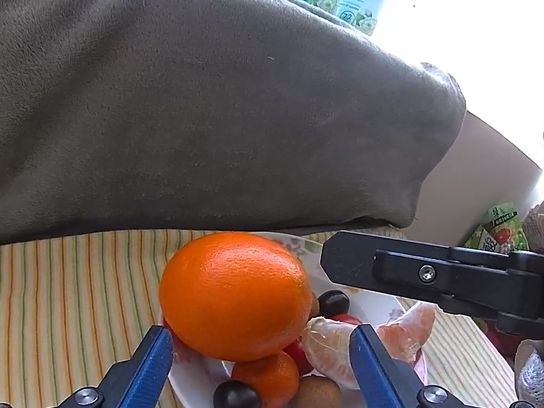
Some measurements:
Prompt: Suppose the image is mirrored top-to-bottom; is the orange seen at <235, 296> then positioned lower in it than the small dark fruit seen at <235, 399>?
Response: yes

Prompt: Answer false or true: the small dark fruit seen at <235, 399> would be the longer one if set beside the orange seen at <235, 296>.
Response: false

